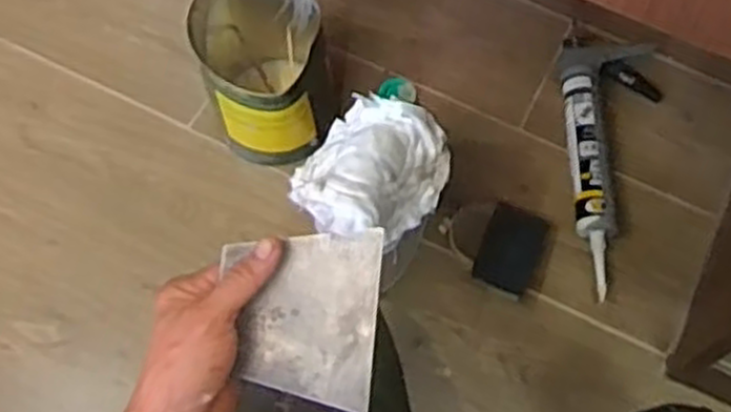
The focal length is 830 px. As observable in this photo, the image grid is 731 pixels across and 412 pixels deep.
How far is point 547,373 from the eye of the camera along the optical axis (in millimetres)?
943

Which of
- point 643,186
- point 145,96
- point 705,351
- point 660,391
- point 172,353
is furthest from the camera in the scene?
point 145,96

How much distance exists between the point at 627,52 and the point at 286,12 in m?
0.468

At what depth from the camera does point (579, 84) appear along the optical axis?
1.051 metres

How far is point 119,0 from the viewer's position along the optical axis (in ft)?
3.968

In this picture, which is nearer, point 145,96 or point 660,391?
point 660,391

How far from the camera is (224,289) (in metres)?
0.483

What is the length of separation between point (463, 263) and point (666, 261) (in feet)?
0.835

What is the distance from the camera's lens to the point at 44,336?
0.958 m

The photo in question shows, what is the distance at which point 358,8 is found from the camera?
115.3 cm

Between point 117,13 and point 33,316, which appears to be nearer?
point 33,316

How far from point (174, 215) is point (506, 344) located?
1.397 ft

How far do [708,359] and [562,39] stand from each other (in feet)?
1.589

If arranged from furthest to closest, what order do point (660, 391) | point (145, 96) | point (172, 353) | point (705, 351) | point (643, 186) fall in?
point (145, 96), point (643, 186), point (660, 391), point (705, 351), point (172, 353)

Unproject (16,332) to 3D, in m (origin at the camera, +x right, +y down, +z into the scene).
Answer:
(-0.381, 0.138, 0.957)

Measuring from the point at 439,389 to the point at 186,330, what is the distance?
20.25 inches

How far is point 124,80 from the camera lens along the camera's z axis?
1197mm

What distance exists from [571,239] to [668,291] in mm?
133

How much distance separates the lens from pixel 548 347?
0.955 metres

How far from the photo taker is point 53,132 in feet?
3.598

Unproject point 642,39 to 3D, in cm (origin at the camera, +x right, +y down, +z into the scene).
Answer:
(39.0, -23.4, 112.6)

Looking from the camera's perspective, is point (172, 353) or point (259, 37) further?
point (259, 37)

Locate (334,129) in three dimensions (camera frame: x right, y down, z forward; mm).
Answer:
(-32, -81, 880)
